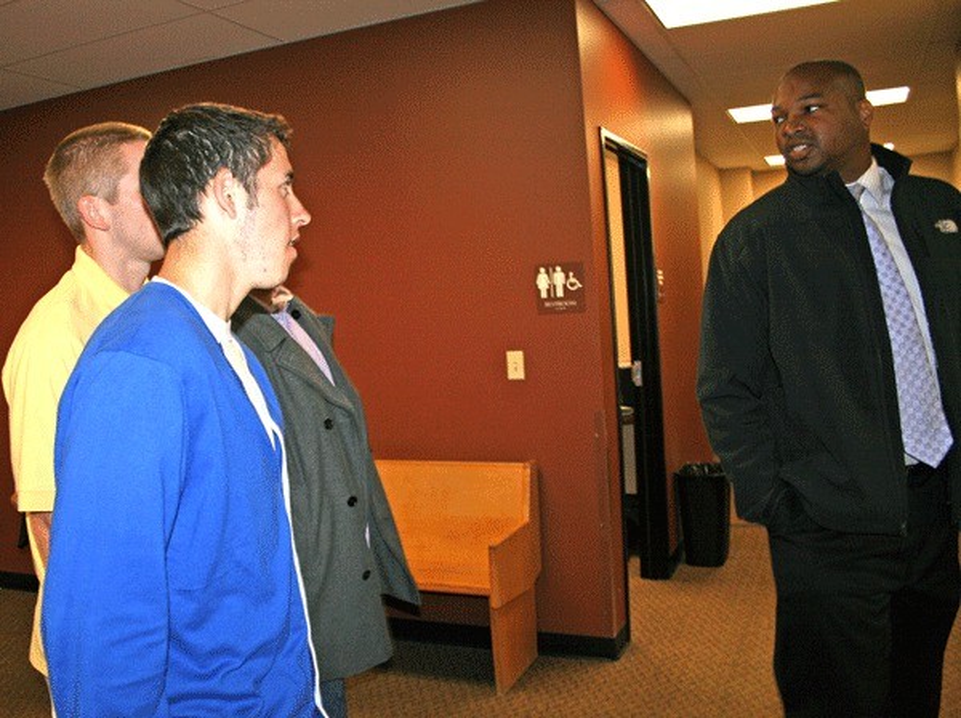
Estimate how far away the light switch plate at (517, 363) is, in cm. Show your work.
Opposite edges: (514, 350), (516, 380)
True size ≈ 13.7 cm
Size in pixels = √((516 − 514)² + (380 − 350)²) = 30 px
Focal length ≈ 870 px
Distance from the camera = focal length × true size / size in pixels = 870 × 13.7 / 30 = 397.3 cm
